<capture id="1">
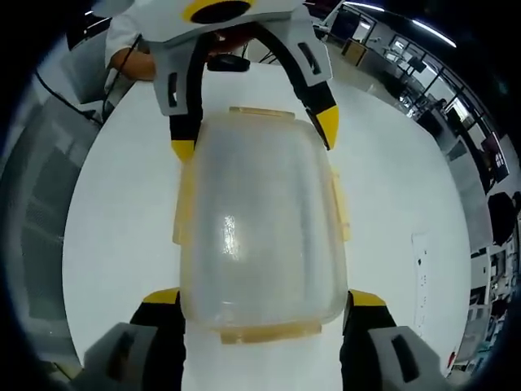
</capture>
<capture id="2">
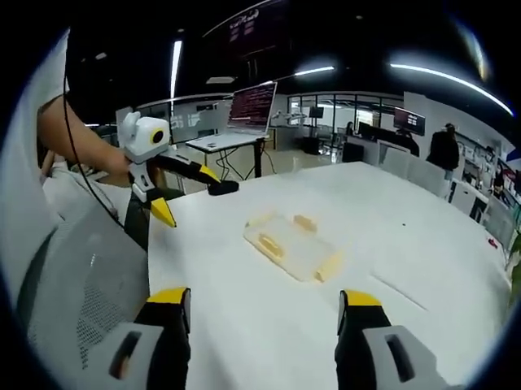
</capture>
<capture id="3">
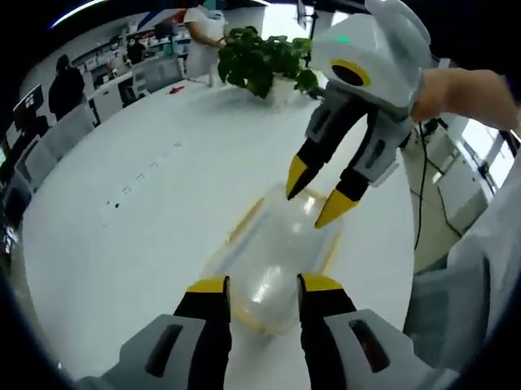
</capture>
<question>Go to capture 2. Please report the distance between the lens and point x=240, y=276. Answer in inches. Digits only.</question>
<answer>10.2</answer>
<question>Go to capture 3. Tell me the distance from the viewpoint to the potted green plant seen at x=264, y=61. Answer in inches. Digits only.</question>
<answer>15.4</answer>
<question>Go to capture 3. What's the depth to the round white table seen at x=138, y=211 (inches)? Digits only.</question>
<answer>10.0</answer>
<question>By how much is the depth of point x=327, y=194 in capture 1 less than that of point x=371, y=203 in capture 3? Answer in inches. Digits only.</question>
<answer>6.6</answer>
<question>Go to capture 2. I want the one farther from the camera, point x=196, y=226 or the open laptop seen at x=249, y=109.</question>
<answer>open laptop seen at x=249, y=109</answer>
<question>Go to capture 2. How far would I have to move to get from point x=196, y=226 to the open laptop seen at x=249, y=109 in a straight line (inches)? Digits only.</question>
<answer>23.1</answer>
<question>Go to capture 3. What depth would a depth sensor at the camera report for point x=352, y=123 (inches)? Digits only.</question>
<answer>5.4</answer>
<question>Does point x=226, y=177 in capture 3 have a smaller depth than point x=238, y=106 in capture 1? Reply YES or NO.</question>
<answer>NO</answer>
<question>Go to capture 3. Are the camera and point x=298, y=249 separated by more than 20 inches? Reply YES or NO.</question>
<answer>NO</answer>
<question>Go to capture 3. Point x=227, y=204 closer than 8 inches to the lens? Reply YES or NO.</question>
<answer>NO</answer>
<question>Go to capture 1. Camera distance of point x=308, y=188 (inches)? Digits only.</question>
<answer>6.3</answer>
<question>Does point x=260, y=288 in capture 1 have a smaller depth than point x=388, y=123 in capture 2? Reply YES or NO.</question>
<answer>YES</answer>
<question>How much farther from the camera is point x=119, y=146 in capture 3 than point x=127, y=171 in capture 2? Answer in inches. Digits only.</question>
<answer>5.9</answer>
